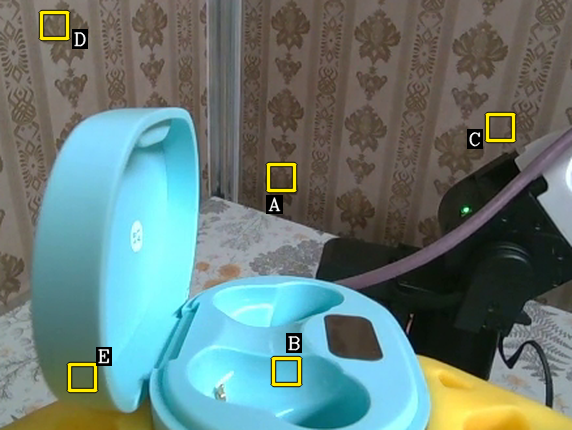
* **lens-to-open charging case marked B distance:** 78 mm
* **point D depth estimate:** 582 mm
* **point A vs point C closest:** point C
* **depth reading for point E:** 62 mm
